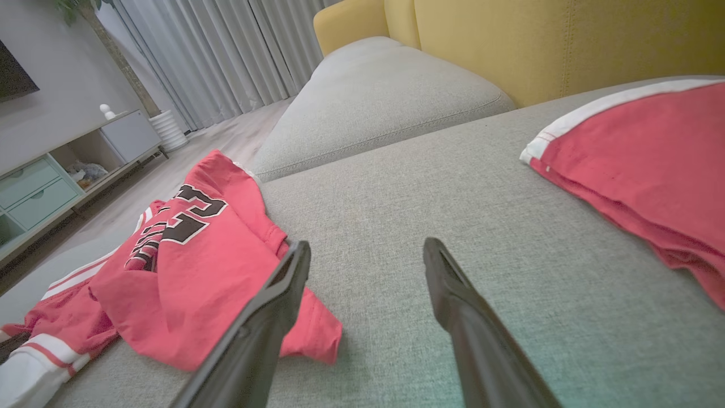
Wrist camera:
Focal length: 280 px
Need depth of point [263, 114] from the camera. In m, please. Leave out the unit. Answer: 2.981
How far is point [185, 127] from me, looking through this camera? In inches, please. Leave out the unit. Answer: 137.6
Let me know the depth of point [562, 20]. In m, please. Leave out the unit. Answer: 0.391
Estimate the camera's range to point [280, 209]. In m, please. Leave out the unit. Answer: 0.284
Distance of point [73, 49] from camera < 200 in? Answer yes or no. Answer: Yes
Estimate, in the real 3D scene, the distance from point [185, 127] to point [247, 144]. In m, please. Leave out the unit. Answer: 2.024
